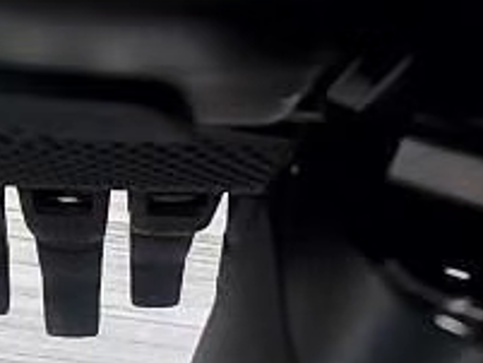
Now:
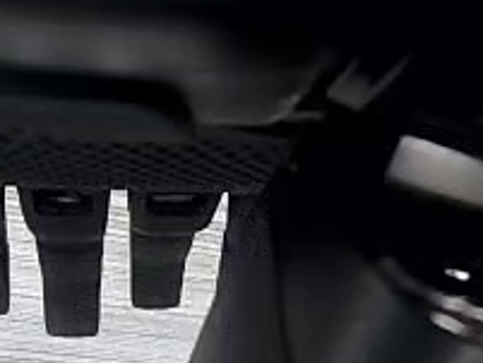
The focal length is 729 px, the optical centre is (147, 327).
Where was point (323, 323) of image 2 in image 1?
on the gripper
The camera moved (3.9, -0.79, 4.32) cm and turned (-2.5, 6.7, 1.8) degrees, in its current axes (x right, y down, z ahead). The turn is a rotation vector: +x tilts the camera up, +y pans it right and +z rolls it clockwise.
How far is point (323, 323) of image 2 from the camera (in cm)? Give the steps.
In image 1: it moves with the camera, so can't triangulate
Depth by eye: about 5.4 cm
